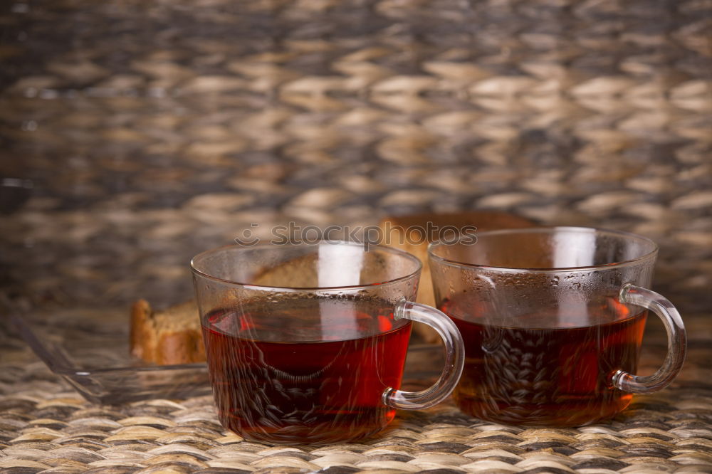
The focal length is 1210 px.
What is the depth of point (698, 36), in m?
0.635
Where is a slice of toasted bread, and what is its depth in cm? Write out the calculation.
Position in the image: (166, 334)
Edge pixels: (131, 325), (202, 342)
Size in pixels = sqrt((202 - 131)^2 + (342 - 325)^2) = 73 px
Actual size ≈ 3.4 cm
Distance = focal length * actual size / size in pixels = 1210 * 3.4 / 73 = 56.4 cm
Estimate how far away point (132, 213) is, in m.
0.662
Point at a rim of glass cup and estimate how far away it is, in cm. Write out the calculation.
Position in the image: (547, 230)
Edge pixels: (428, 251), (656, 247)
Size in pixels = sqrt((656 - 428)^2 + (251 - 247)^2) = 228 px
Actual size ≈ 9.8 cm
Distance = focal length * actual size / size in pixels = 1210 * 9.8 / 228 = 52.0 cm
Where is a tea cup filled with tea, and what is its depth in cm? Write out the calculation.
Position in the image: (315, 339)
Edge pixels: (201, 322), (462, 359)
Size in pixels = sqrt((462 - 201)^2 + (359 - 322)^2) = 264 px
Actual size ≈ 10.2 cm
Distance = focal length * actual size / size in pixels = 1210 * 10.2 / 264 = 46.8 cm
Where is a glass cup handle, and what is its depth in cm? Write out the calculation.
Position in the image: (673, 341)
Edge pixels: (653, 391), (656, 293)
Size in pixels = sqrt((656 - 653)^2 + (391 - 293)^2) = 98 px
Actual size ≈ 3.8 cm
Distance = focal length * actual size / size in pixels = 1210 * 3.8 / 98 = 46.9 cm
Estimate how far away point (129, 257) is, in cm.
66.7
